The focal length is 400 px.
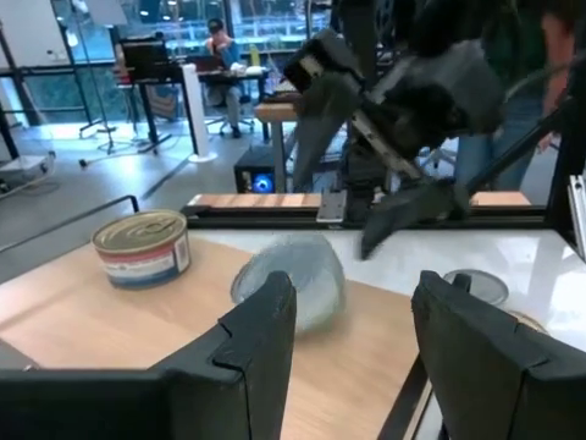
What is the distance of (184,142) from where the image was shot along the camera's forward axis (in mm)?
4219

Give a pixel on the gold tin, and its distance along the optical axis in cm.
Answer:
[142, 248], 35.5 cm

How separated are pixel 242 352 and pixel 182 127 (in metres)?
4.54

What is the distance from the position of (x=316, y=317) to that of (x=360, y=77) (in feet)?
0.56

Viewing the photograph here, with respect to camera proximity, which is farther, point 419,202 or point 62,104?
point 62,104

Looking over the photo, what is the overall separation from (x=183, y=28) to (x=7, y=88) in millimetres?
1758

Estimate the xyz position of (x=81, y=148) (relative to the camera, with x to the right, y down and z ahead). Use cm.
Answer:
(-215.8, -72.9, 416.1)

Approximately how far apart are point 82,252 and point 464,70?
0.41m

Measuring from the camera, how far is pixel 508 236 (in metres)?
0.69

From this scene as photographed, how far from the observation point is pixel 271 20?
3833 mm

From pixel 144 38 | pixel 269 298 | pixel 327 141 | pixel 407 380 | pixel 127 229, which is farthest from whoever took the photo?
pixel 144 38

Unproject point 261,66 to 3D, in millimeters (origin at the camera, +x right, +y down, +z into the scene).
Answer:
(-295, -1478, 3851)

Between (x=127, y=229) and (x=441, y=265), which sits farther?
(x=441, y=265)

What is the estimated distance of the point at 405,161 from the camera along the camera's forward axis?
30.2 centimetres

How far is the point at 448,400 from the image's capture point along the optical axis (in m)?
0.08

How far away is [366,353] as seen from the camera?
10.77 inches

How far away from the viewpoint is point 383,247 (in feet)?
2.26

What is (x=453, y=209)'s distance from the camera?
0.30m
